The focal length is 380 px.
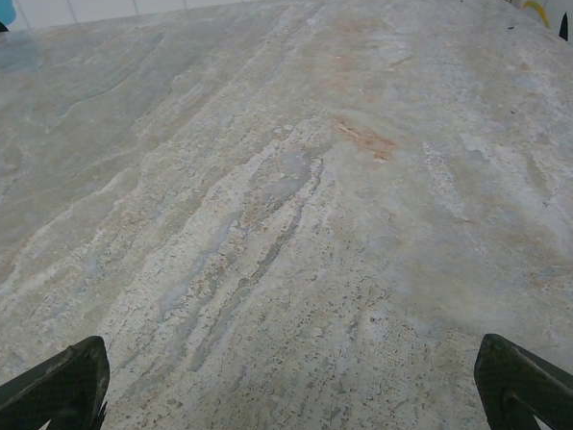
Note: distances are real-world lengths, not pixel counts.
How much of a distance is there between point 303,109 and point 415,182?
0.328 ft

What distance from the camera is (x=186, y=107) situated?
27.6cm

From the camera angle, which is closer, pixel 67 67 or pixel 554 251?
pixel 554 251

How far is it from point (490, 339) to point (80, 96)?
1.088 ft

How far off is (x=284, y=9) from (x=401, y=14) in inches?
4.99

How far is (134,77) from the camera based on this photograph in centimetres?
32.1

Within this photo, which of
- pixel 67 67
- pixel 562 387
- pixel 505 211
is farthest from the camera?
pixel 67 67

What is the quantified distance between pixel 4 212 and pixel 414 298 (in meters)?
0.22

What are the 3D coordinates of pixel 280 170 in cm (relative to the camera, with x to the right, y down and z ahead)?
(-0.4, -2.5, 21.5)

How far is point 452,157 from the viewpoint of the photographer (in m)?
0.21

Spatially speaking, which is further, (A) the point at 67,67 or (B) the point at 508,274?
(A) the point at 67,67

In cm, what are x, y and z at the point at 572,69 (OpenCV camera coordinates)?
(20.3, -10.3, 26.6)

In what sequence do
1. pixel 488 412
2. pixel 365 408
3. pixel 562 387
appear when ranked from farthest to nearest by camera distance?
pixel 365 408, pixel 488 412, pixel 562 387

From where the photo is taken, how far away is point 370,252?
0.17 metres

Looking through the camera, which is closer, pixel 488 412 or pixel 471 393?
pixel 488 412

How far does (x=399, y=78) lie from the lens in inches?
10.95

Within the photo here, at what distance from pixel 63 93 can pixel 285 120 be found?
19.9cm

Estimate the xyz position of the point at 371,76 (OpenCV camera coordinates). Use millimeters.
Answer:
(64, -104, 285)

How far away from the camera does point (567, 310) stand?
142 mm

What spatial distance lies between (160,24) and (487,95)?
34.4 cm

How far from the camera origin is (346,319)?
0.15m

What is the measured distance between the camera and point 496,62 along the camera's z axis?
11.18 inches

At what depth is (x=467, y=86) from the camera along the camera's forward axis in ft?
0.86
